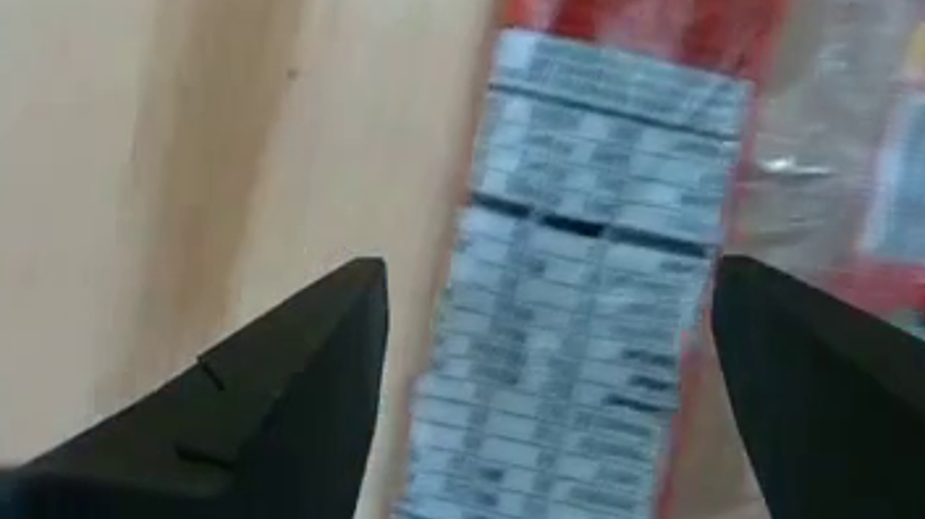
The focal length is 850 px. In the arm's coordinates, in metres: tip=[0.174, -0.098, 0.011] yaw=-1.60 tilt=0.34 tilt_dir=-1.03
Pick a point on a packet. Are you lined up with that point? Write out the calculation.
Packet: pixel (735, 184)
Where the gripper would land: (496, 234)
Error right in the picture ≈ 0.040 m
Error up in the picture ≈ 0.006 m
Picture right, in the arm's axes = (cos(yaw), sin(yaw)) = (cos(-1.60), sin(-1.60)) = (-0.029, -1.000)
Picture up, in the arm's axes = (-sin(yaw), cos(yaw)) = (1.000, -0.029)
Move = error right · picture right + error up · picture up = 0.040 · (-0.029, -1.000) + 0.006 · (1.000, -0.029) = (0.005, -0.040) m
Goal = tip + move = (0.174, -0.098) + (0.005, -0.040) = (0.179, -0.138) m
Length of the move = √(0.005² + (-0.040)²) = 0.040 m
Lined up (within 0.02 m)? 0.040 ≥ 0.02, so no
